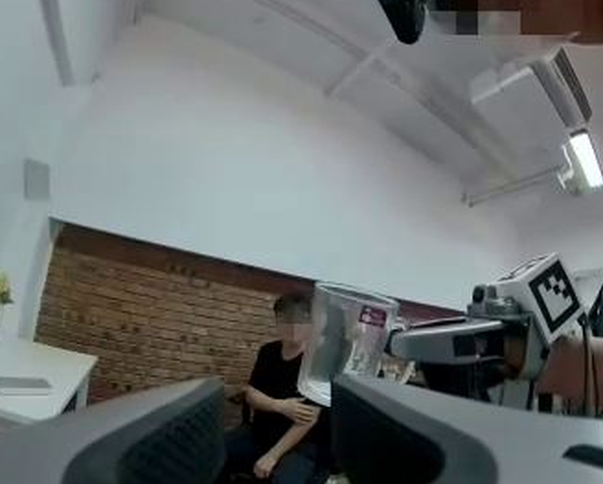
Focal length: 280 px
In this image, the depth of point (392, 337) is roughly 0.2 m.
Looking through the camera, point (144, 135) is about 1.4 m away.
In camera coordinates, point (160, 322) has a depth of 1.4 m.
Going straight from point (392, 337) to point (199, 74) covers 2.0 m.
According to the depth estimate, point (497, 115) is 2.2 m from the camera.
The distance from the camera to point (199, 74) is 1.6 m.
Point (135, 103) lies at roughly 1.4 m from the camera.
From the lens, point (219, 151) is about 1.6 m away.
